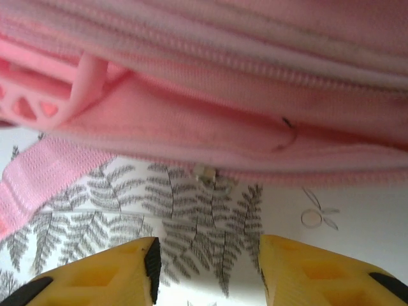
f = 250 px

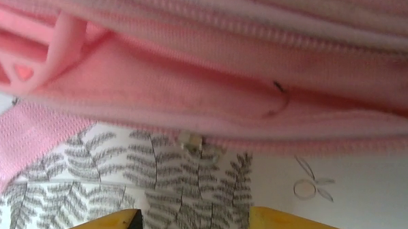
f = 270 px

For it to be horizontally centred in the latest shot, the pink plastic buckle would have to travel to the right.
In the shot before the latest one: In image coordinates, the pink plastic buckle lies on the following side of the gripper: left.
